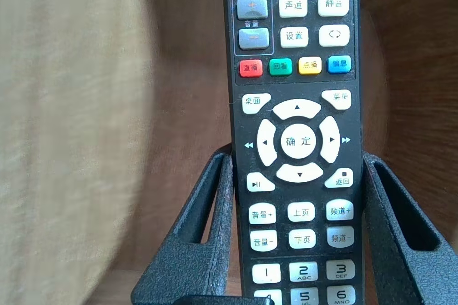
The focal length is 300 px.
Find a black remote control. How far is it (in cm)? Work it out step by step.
Position in the image: (295, 137)
Edge pixels: (234, 164), (362, 161)
Size in the image = √((362 - 234)² + (164 - 161)²) = 128 px
True size ≈ 4.5 cm
Depth = focal length × true size / size in the image = 300 × 4.5 / 128 = 10.5 cm
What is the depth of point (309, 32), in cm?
10.0
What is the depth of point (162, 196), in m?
0.253
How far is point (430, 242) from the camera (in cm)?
7.9
